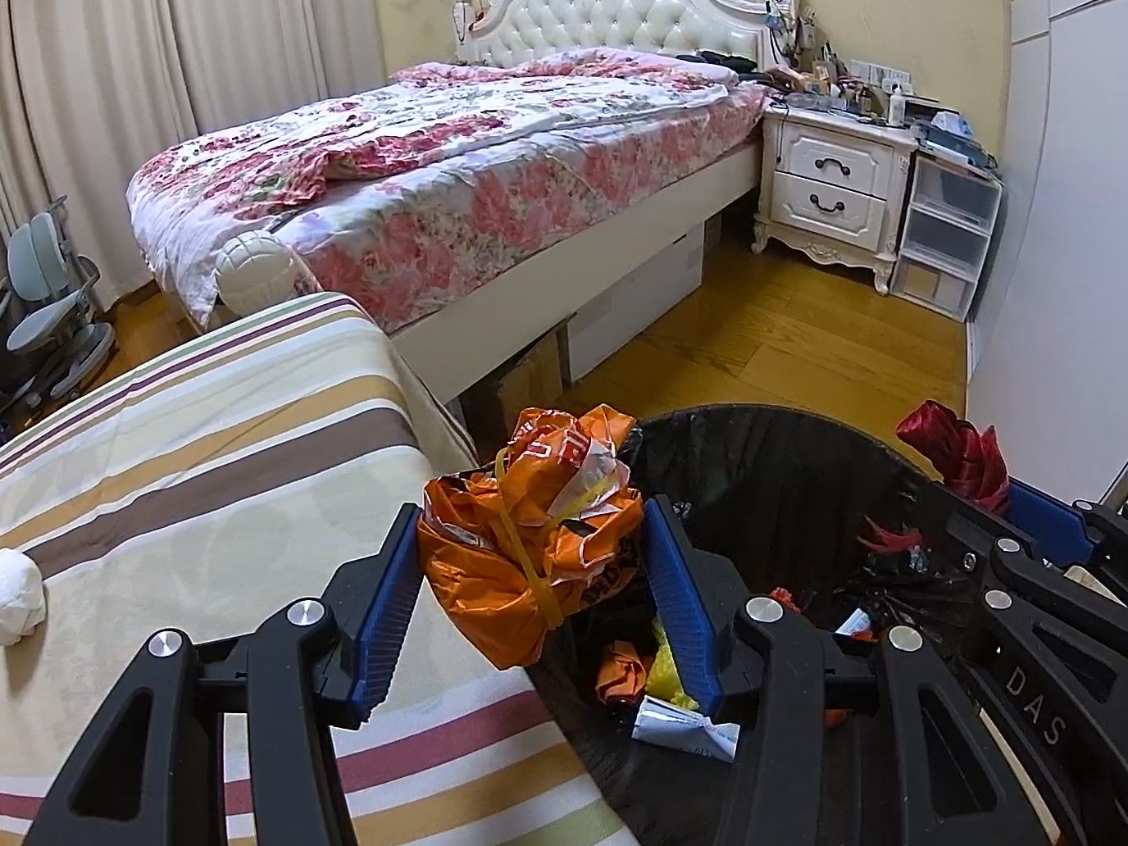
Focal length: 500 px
To set a cup down right next to the striped bed cover seen at (205, 491), which side of the image should it go on, right or left?
A) right B) left
B
To drag the striped bed cover seen at (205, 491) away from the centre of the photo, which way should it be pulled, left or right?
A) right B) left
B
